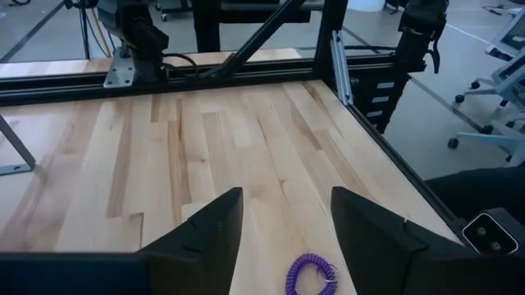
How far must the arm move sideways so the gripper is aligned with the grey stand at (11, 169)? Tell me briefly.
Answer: Close to 351 mm to the left.
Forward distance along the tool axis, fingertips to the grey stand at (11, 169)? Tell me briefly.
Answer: Approximately 226 mm.
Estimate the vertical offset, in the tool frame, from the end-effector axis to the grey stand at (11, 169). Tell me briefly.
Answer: Shift 89 mm down.
